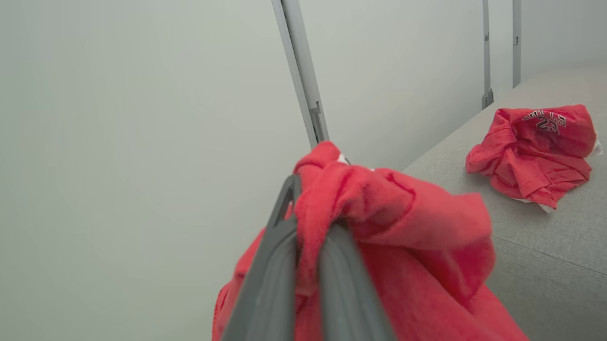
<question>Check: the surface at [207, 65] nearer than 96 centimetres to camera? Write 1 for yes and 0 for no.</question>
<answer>1</answer>
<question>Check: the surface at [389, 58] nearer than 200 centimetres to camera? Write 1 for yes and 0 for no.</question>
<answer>1</answer>
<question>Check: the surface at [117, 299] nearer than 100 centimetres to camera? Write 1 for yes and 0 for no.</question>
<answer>1</answer>
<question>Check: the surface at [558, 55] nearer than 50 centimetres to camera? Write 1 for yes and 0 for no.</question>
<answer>0</answer>
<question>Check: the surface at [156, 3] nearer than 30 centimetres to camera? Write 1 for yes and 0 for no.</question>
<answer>0</answer>
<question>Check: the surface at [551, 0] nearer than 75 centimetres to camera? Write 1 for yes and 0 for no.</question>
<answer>0</answer>
